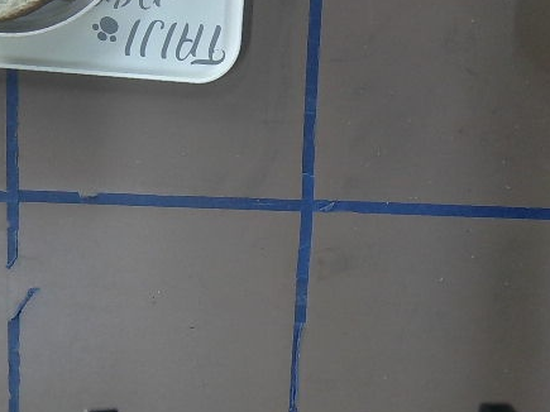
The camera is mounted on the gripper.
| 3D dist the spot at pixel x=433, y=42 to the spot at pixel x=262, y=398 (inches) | 13.2 |
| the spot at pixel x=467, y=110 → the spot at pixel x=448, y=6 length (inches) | 3.3 |
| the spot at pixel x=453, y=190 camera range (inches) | 19.7 |
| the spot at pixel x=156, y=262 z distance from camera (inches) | 19.5 |
